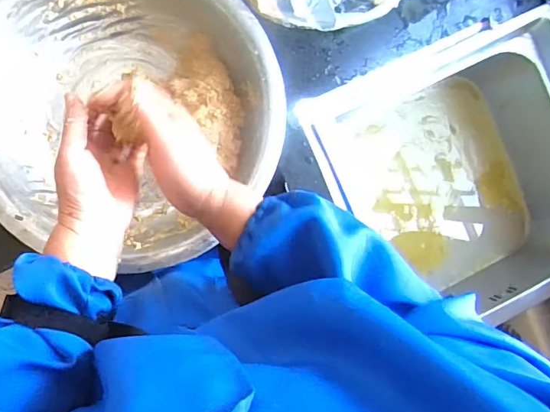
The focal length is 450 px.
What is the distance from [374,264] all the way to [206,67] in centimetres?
35.0

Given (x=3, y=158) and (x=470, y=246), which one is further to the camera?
(x=470, y=246)

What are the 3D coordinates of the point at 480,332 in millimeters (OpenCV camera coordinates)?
(144, 91, 349)

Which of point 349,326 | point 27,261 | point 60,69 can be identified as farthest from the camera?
point 60,69

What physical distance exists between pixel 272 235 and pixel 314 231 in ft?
0.11

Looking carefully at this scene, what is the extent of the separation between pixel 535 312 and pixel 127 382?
2.957ft

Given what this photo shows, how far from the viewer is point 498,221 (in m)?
0.90

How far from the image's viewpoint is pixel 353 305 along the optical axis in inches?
11.24

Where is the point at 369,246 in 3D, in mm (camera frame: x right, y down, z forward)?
(74, 33, 385)

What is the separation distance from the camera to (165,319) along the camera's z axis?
16.47 inches

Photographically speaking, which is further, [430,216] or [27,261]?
[430,216]

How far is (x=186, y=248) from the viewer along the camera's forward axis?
0.53 meters

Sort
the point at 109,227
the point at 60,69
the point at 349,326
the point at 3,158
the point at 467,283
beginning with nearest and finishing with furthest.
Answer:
the point at 349,326 < the point at 109,227 < the point at 3,158 < the point at 60,69 < the point at 467,283

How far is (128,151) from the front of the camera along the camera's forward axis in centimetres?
46.4

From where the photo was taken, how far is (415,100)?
2.736 feet

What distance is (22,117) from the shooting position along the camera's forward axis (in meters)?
0.54

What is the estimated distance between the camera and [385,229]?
86.1 cm

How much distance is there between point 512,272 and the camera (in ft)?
2.78

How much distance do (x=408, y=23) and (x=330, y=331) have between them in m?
0.55

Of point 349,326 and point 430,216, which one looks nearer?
point 349,326

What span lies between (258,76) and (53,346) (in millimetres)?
384

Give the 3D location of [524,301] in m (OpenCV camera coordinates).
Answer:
(0.385, 0.152, 0.778)

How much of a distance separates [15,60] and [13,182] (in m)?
0.15
